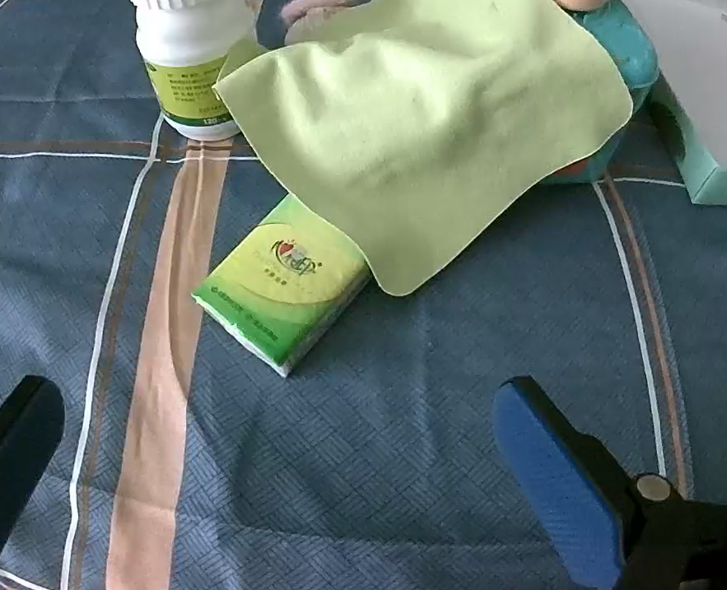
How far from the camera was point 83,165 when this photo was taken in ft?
0.775

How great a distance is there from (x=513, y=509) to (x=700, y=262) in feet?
0.518

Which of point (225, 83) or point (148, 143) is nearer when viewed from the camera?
point (225, 83)

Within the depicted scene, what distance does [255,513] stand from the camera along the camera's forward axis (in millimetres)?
168

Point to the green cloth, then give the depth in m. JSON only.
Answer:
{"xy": [431, 115], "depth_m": 0.183}

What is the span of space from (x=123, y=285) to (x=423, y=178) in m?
0.138

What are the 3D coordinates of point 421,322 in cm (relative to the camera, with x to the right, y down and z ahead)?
(2.4, 1.2, 20.5)

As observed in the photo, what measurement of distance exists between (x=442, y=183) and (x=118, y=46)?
24.0 centimetres

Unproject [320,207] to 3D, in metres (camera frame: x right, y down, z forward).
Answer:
(-0.017, -0.034, 0.197)

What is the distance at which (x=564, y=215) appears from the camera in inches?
9.07

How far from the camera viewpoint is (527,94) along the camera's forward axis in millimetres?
173

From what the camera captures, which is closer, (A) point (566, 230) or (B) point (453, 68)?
(B) point (453, 68)

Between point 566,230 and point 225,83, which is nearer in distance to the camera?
point 225,83

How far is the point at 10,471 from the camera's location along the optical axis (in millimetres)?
70

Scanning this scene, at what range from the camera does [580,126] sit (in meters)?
0.179

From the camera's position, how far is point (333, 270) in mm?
190

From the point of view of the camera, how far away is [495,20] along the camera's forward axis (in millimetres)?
172

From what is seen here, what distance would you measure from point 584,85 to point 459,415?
0.436 feet
